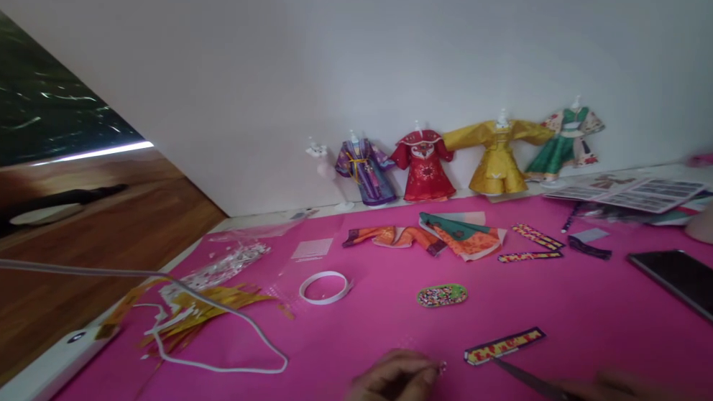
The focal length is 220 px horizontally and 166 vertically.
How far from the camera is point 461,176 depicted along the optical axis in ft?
1.989

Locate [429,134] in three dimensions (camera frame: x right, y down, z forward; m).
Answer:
(0.172, -0.201, 0.520)

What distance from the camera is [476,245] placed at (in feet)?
1.287

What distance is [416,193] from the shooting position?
60.7 centimetres

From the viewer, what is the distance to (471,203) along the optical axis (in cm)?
54.7

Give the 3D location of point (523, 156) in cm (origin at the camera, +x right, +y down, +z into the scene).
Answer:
(44.1, -15.7, 53.6)

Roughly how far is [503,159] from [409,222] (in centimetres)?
29.0

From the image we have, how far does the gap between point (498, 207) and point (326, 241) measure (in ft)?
1.417

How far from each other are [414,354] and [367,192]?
49.9cm

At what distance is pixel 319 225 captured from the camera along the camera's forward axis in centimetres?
63.7

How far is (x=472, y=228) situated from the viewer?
426 millimetres

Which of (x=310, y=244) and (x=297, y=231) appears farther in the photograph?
(x=297, y=231)

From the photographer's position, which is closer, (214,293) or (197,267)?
(214,293)

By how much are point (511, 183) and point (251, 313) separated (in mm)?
618

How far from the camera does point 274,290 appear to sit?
436mm

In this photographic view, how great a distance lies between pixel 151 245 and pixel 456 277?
0.728 meters

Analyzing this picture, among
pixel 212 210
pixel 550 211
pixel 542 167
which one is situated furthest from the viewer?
pixel 212 210

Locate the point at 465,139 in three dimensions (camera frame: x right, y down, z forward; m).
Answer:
(0.258, -0.192, 0.510)

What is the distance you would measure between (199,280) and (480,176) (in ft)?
2.301

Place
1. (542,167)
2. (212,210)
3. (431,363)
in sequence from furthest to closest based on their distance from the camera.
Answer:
1. (212,210)
2. (542,167)
3. (431,363)

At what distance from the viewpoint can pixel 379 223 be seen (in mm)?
560

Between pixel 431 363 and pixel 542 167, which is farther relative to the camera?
pixel 542 167

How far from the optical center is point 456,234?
42.9 centimetres
